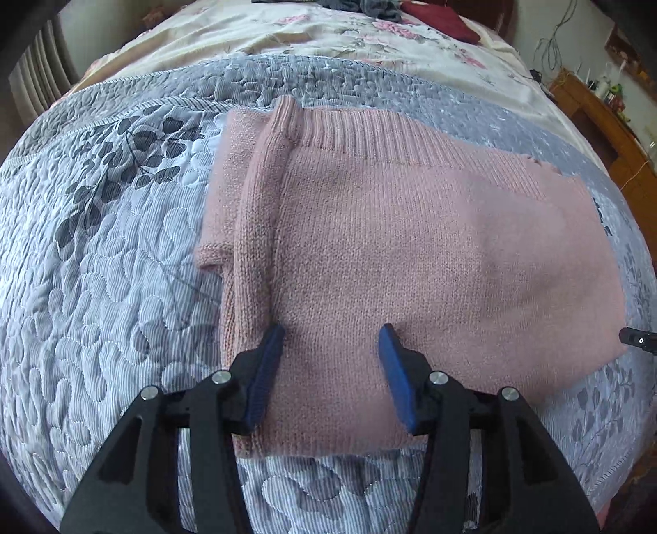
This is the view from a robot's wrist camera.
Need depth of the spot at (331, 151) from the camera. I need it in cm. Approx. 16.5 centimetres
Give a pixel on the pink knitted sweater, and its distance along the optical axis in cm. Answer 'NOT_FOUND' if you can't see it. (411, 247), 13.8 centimetres
